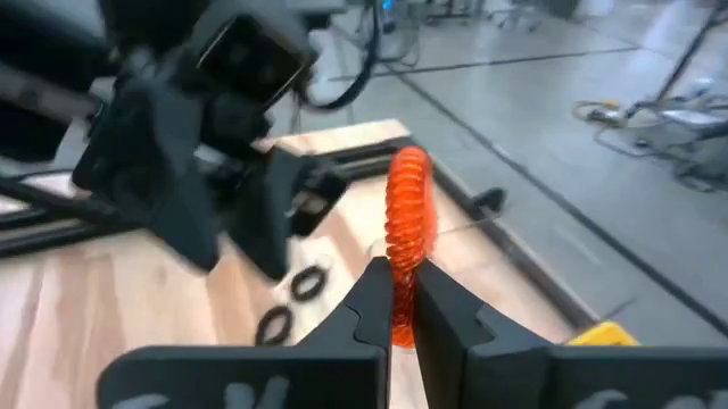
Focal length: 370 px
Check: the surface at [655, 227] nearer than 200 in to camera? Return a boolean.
True
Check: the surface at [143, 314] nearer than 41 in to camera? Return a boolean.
True
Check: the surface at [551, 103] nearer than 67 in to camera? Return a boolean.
False
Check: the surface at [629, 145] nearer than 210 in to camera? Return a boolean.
True
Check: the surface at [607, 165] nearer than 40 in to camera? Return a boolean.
False
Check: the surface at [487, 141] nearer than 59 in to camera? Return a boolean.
False
